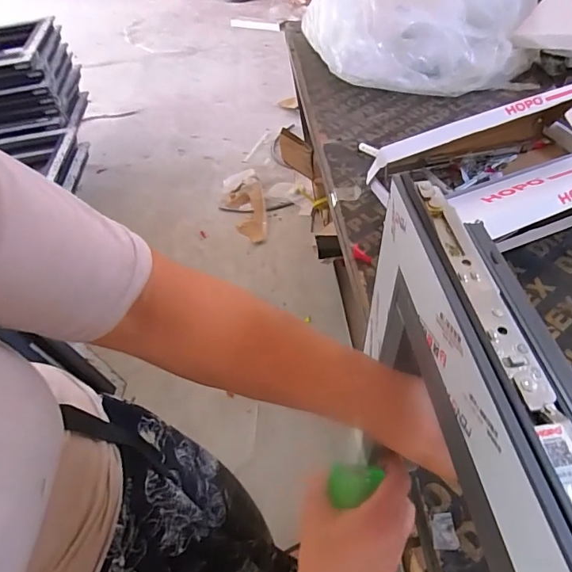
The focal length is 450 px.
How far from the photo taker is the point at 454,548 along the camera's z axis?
0.434m

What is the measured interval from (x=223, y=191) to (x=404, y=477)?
7.218 ft

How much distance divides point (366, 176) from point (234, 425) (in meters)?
1.007

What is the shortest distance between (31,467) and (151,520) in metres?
0.262

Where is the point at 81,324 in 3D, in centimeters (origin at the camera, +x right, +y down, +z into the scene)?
(-11.8, 2.3, 28.2)

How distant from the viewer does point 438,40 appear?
1154 mm

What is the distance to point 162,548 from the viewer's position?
0.521 meters

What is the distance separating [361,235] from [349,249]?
1.74 inches

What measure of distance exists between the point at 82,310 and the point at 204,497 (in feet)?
1.480

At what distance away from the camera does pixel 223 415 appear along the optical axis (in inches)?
61.65

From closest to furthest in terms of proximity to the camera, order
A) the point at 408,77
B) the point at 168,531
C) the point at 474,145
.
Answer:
the point at 168,531
the point at 474,145
the point at 408,77

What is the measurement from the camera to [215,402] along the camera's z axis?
1.593 m

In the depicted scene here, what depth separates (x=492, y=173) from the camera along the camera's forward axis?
0.826 metres

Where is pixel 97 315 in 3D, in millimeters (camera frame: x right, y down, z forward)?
(-108, 18, 279)

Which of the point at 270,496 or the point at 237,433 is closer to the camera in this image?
the point at 270,496

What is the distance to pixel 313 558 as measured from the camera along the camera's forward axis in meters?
0.360

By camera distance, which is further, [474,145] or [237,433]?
[237,433]

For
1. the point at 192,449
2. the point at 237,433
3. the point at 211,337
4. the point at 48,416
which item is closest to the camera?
the point at 48,416

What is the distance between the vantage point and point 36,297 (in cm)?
25.2

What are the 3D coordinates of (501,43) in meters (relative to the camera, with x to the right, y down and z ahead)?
(0.562, -0.631, 1.100)

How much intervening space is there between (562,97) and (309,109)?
629mm

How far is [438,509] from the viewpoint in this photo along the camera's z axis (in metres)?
0.465

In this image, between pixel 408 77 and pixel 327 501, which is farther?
pixel 408 77
